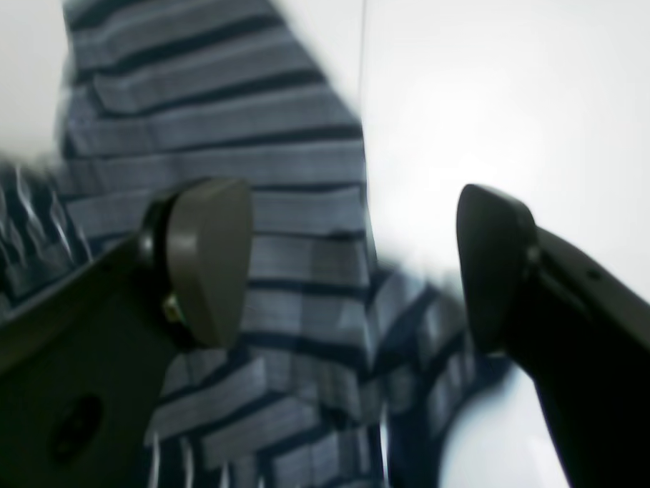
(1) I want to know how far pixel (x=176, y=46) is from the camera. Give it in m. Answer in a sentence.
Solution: In camera coordinates, pixel (x=176, y=46) has a depth of 0.241 m.
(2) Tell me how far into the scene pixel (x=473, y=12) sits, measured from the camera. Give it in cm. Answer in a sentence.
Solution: The camera sees pixel (x=473, y=12) at a depth of 18.3 cm.
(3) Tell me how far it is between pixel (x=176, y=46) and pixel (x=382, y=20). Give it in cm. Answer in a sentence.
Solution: Measured point to point, pixel (x=176, y=46) and pixel (x=382, y=20) are 12.6 cm apart.
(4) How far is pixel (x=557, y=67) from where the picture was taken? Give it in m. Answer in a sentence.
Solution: Seen from the camera, pixel (x=557, y=67) lies at a depth of 0.174 m.
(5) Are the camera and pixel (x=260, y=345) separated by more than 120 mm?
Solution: Yes.
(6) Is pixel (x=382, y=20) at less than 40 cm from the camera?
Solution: Yes.
